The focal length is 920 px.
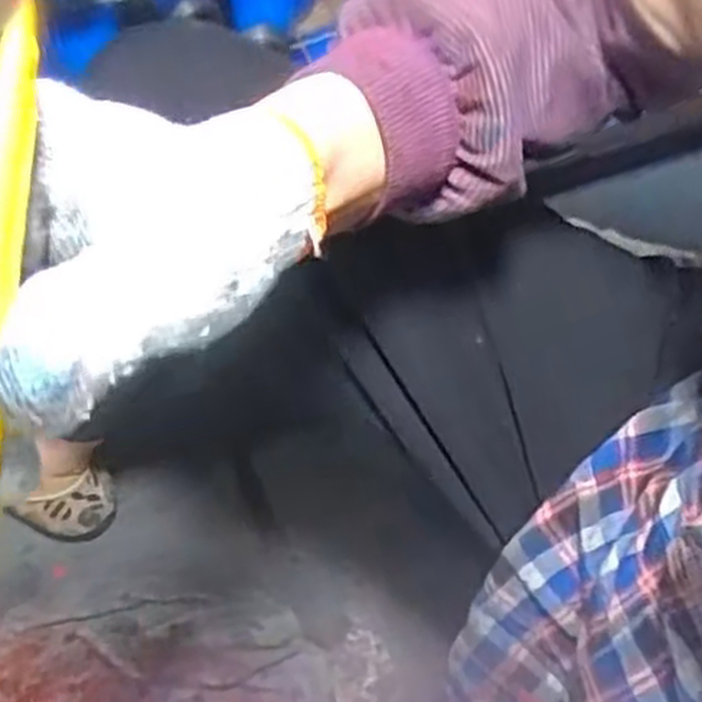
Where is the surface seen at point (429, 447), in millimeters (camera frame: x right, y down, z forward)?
(36, 46, 439)

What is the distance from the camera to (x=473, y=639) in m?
0.462

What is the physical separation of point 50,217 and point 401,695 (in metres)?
0.610

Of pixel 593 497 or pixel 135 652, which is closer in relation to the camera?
pixel 593 497

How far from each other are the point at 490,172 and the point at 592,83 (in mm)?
58

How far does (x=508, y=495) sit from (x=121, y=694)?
0.382 meters

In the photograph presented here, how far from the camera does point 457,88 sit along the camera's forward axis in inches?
12.37

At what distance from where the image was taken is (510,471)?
440 millimetres

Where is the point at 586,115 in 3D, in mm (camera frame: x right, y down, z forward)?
(87, -89, 359)

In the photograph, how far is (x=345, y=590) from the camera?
749 mm

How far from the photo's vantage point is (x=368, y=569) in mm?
762

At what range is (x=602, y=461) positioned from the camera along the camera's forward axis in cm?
41.8

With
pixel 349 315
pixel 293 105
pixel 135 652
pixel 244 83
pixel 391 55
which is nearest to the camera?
pixel 293 105

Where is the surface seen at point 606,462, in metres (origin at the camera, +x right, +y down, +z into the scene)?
(0.111, 0.050, 0.418)

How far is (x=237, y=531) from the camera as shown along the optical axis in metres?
0.737

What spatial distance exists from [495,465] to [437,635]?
0.358m

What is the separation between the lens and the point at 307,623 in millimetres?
725

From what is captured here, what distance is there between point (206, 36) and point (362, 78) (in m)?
0.151

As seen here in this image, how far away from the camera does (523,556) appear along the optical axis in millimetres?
435

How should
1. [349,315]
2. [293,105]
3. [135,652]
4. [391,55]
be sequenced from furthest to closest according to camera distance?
[135,652] > [349,315] > [391,55] > [293,105]

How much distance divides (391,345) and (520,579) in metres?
0.129

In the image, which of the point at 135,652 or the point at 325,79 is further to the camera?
the point at 135,652

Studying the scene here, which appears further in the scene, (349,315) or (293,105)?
(349,315)
